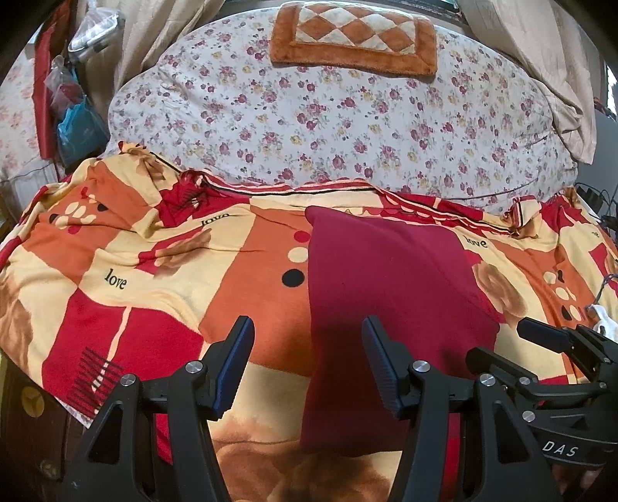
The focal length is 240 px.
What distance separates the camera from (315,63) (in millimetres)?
401

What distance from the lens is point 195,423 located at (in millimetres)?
48

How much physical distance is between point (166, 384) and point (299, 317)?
0.18 m

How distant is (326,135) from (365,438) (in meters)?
0.51

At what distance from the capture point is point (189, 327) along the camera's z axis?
0.23 m

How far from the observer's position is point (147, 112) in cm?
46.2

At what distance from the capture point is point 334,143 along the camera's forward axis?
45.9 centimetres

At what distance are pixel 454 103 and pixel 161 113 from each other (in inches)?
30.01

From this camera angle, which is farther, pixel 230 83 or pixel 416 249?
pixel 230 83

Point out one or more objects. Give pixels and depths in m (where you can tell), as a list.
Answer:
- orange checkered mat [353, 39]
- floral quilt [328, 116]: 0.444 m

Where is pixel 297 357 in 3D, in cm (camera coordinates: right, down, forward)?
(-1.1, 9.4, 21.3)

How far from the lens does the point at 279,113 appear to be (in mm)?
462

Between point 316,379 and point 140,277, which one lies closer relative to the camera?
point 316,379

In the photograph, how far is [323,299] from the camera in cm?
19.5

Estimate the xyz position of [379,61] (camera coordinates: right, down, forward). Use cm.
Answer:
(15.8, -44.2, 37.7)

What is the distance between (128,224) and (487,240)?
2.340 feet

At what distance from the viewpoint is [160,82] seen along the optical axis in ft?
1.43

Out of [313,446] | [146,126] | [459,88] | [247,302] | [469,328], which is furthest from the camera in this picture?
[146,126]
